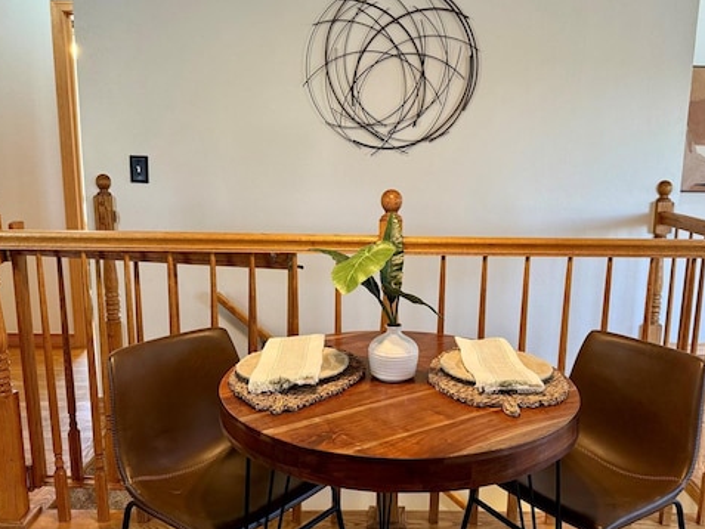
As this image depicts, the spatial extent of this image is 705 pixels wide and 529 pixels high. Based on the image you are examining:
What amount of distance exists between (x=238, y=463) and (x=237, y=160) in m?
1.77

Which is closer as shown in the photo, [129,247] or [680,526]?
[680,526]

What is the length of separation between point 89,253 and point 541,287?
84.0 inches

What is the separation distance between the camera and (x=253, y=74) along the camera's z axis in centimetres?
301

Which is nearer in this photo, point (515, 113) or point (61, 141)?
point (515, 113)

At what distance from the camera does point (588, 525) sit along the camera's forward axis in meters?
1.41

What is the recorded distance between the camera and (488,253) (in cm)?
188

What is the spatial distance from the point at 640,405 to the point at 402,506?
1.02 meters

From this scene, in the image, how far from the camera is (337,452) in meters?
1.16

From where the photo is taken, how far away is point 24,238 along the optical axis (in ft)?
6.40

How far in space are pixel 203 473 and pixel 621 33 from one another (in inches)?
106

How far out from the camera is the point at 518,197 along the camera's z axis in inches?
121

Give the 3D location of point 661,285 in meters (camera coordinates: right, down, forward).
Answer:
(1.53, 0.11, 3.02)

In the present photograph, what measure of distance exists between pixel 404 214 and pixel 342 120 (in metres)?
0.55

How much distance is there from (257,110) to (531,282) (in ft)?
5.27

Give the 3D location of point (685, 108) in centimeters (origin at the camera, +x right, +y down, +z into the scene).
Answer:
(163, -76, 298)

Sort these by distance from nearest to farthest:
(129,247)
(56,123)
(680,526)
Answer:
(680,526) < (129,247) < (56,123)

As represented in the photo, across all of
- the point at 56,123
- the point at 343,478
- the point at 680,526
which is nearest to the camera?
the point at 343,478

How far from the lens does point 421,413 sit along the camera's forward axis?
131 centimetres

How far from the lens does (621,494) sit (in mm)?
1503

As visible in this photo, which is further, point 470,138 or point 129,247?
point 470,138

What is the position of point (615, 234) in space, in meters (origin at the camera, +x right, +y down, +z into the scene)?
(1.34, -0.15, 3.11)

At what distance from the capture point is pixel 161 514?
1.47 meters
